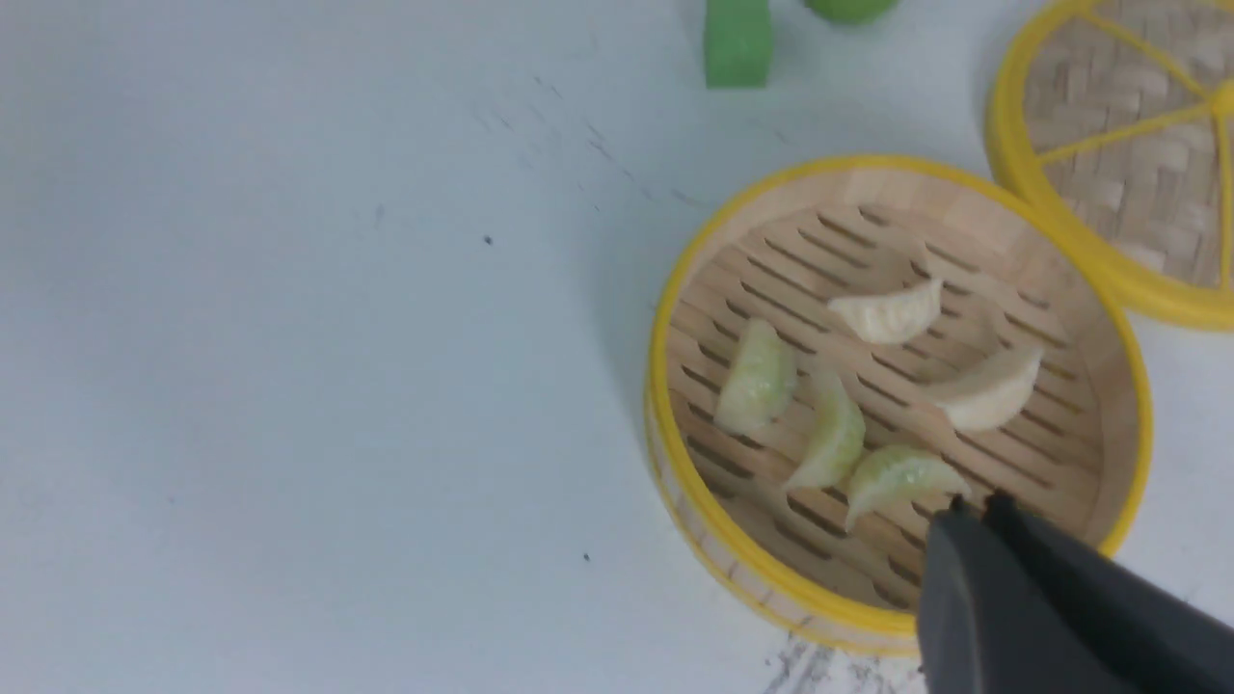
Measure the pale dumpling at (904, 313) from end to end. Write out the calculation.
True span ≈ 4.4 cm
Edges: (848, 325), (940, 306)
Span in pixels = √((940 - 848)² + (325 - 306)²) = 94 px
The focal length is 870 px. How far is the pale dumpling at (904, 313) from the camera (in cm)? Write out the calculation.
Distance from the camera = focal length · true span / span in pixels = 870 · 4.4 / 94 = 40.7 cm
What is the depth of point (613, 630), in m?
0.402
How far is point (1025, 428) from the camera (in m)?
0.412
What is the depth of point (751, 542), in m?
0.355
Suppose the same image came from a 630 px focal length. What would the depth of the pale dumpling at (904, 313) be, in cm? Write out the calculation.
Distance from the camera = focal length · true span / span in pixels = 630 · 4.4 / 94 = 29.5 cm
